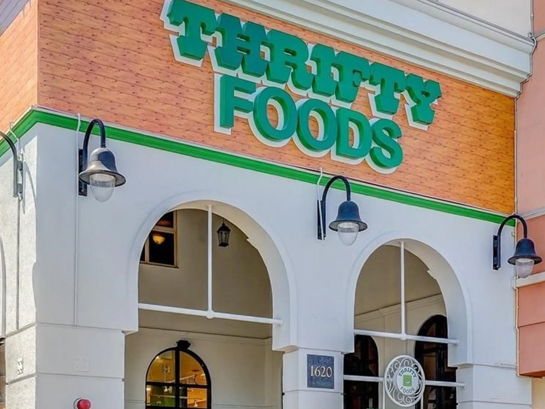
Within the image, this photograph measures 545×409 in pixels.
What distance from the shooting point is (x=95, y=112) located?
13.6m

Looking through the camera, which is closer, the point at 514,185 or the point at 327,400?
the point at 327,400

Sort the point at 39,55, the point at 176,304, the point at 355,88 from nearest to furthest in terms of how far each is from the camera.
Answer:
the point at 39,55 < the point at 355,88 < the point at 176,304

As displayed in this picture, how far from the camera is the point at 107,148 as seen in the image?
13185 millimetres

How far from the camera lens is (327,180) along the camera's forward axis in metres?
15.5

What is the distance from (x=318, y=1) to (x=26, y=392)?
6.99 m

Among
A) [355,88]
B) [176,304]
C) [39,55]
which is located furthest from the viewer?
[176,304]

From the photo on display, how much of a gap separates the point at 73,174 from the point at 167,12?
271 cm

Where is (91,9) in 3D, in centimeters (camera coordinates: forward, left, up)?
(1374, 231, 249)

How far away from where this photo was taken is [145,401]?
64.9 feet

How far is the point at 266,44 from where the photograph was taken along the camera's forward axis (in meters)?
15.2

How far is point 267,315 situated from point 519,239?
5909mm

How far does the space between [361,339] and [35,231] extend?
33.3 feet

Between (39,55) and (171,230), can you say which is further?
(171,230)

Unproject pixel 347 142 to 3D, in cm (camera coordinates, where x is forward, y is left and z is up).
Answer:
(1590, -113, 93)

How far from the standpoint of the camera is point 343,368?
16494 mm

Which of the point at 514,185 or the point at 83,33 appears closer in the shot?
the point at 83,33

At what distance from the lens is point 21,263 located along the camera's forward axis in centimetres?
1330

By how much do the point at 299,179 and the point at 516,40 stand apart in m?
5.14

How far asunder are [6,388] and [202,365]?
304 inches

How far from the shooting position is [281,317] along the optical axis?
14.9 meters

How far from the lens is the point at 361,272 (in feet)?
68.1

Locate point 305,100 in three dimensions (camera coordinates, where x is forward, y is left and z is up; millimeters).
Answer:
(15618, -491, 1533)
